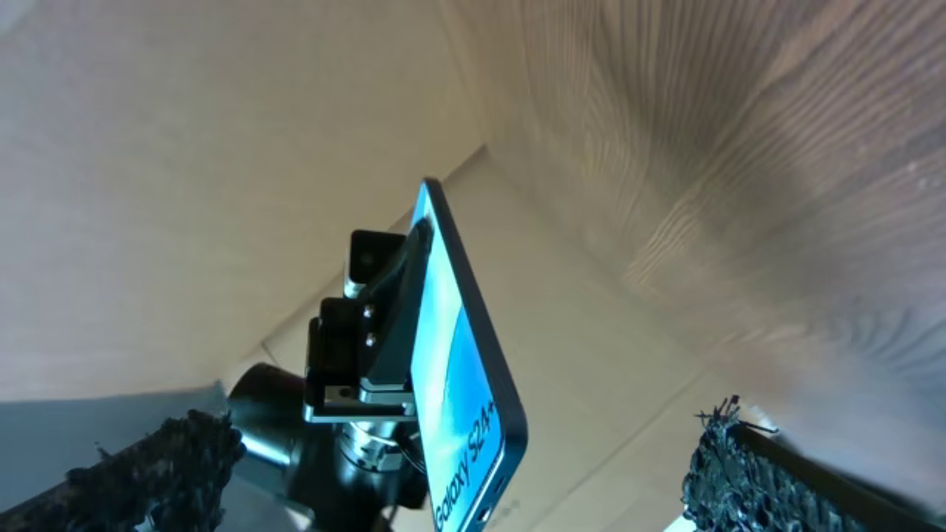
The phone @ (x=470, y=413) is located 0.05 m from the end effector's fingertips.
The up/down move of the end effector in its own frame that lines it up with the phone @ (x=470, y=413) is 0.03 m down.
